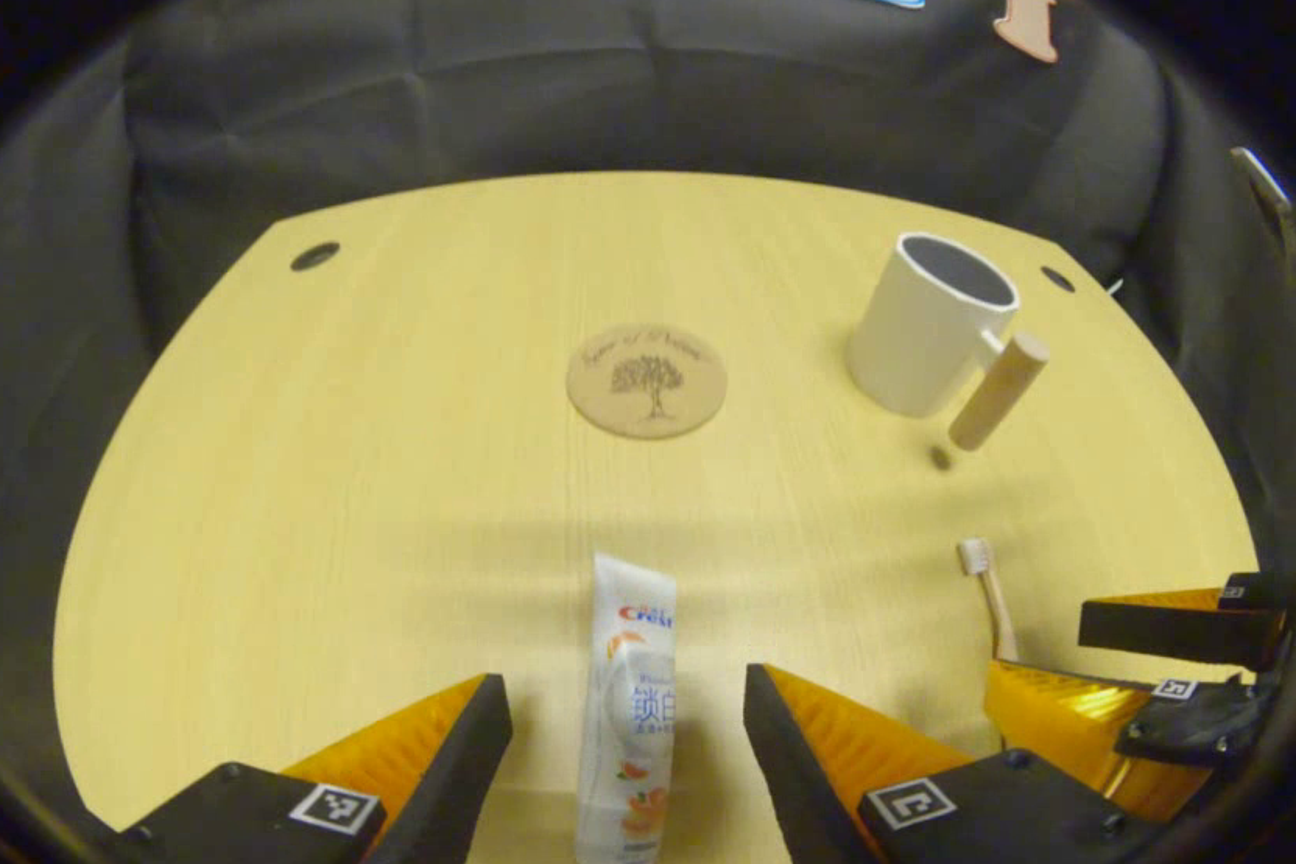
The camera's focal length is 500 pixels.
**Give your best guess for how wide the round coaster is. Give it in cm. Format: JSON**
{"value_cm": 9.2}

**Quick one: depth of the white cup in cm? Format: JSON**
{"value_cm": 23.0}

